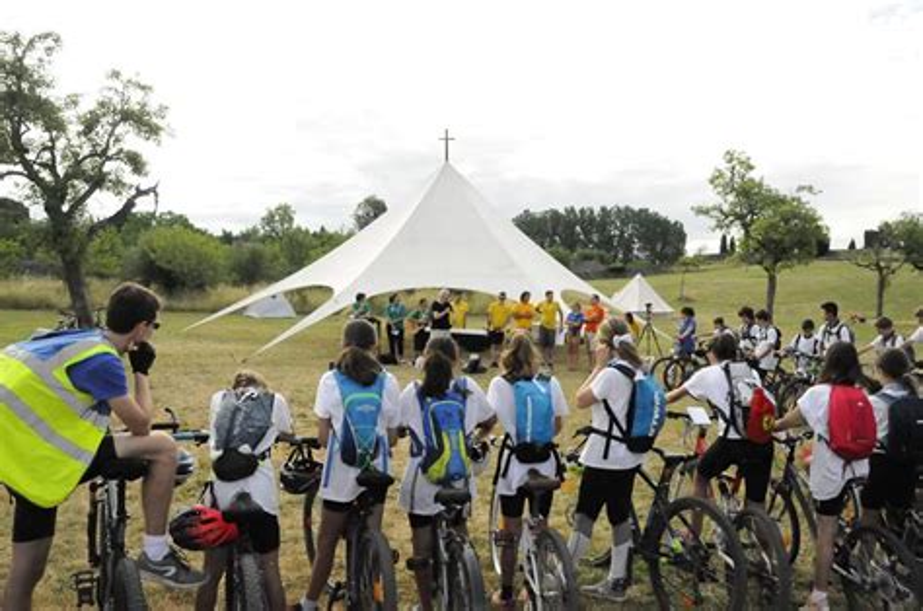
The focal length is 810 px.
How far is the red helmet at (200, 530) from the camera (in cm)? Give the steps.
Edge pixels: (169, 529), (239, 529)
Physical size ≈ 27.5 cm
Size in pixels = 239 − 169 = 70 px
Depth = focal length × physical size ÷ size in pixels = 810 × 27.5 ÷ 70 = 318.2 cm
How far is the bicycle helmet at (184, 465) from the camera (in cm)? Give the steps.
Edge pixels: (181, 449), (179, 485)
Physical size ≈ 15.4 cm
Size in pixels = √((181 − 179)² + (485 − 449)²) = 36 px
Depth = focal length × physical size ÷ size in pixels = 810 × 15.4 ÷ 36 = 346.5 cm
